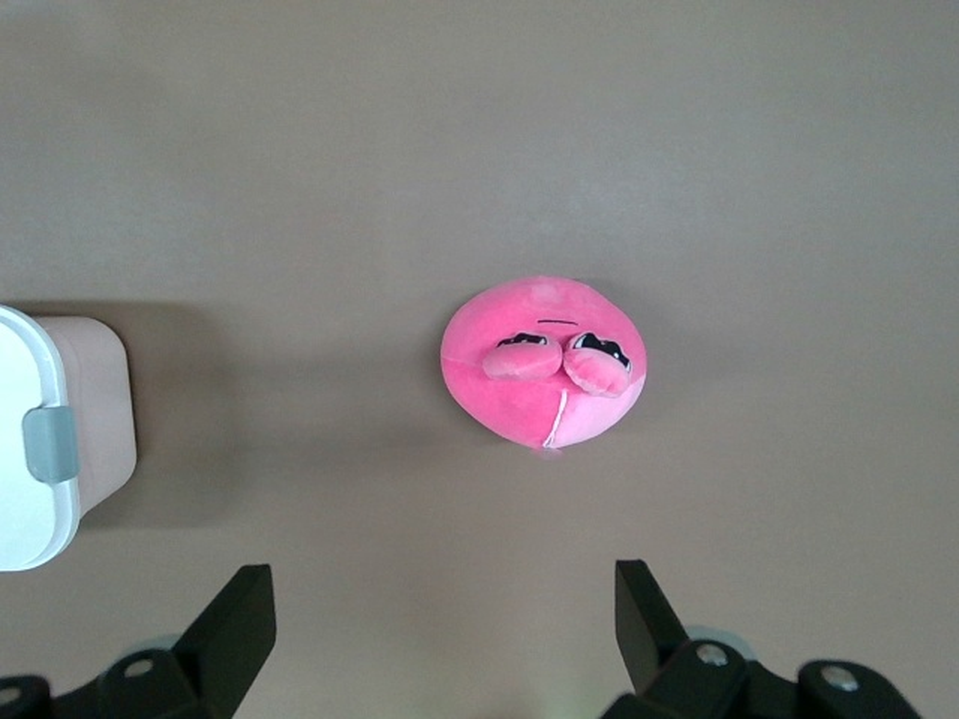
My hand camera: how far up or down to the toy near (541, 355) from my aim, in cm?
up: 3.2
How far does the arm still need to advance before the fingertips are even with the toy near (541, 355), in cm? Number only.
27.9
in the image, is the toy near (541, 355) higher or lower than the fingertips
Higher
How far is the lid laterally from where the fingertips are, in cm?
left: 30.8
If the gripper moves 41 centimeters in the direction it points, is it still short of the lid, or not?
No
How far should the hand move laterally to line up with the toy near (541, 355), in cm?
right: 5.8
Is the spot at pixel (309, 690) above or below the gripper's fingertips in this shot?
Below
